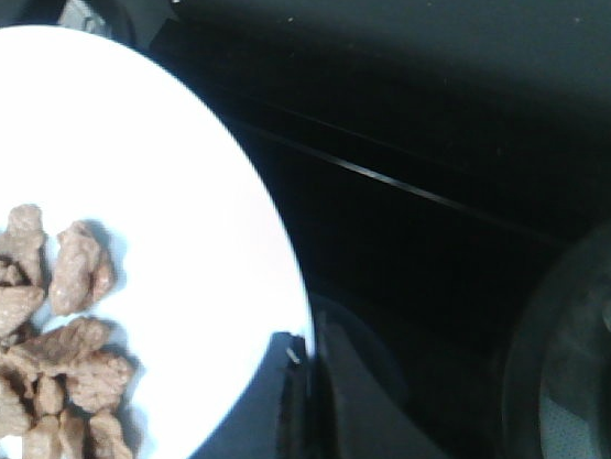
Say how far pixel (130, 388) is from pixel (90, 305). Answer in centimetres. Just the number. 2.5
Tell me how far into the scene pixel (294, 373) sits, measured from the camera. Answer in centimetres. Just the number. 9.3
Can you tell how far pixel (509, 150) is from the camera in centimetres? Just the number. 25.3
